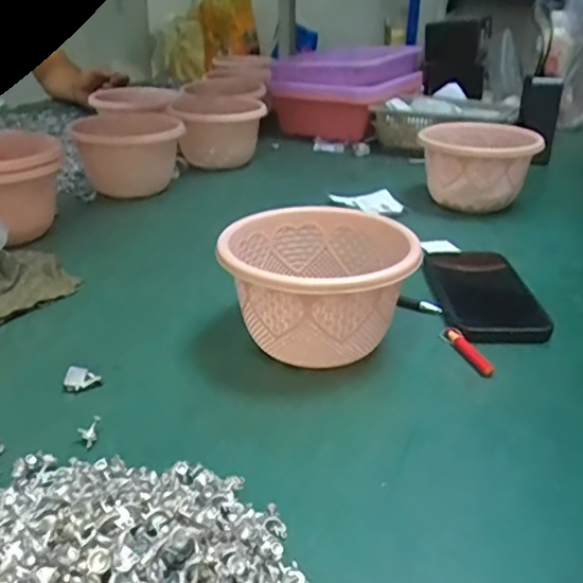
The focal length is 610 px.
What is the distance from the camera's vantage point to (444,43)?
3.496 ft

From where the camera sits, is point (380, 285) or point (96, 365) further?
point (96, 365)

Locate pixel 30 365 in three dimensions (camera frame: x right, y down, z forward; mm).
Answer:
(-197, 55, 460)

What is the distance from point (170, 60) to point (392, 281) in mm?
2257

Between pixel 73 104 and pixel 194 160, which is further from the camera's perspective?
pixel 73 104

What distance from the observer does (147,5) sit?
7.847 feet

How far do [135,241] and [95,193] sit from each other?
0.149m

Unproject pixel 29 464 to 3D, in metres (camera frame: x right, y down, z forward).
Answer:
(-0.151, 0.100, 0.352)

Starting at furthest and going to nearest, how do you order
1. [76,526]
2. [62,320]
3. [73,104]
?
[73,104] > [62,320] > [76,526]

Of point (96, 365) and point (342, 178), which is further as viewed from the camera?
point (342, 178)

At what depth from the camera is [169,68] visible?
2.422m

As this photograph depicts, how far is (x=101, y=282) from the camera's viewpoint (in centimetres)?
58.1

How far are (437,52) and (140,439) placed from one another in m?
0.930

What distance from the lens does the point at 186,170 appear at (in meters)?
0.908

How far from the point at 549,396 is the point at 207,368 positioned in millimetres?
247

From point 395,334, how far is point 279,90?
676mm

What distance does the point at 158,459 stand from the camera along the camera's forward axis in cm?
37.8

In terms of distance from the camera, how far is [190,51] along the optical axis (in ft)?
7.780

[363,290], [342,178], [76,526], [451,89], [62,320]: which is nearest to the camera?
[76,526]

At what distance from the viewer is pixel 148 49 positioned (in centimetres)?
248.1

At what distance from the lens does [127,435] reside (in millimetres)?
393

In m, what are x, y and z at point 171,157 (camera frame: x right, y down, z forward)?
(-0.157, -0.175, 0.796)

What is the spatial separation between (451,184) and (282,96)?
0.432 meters
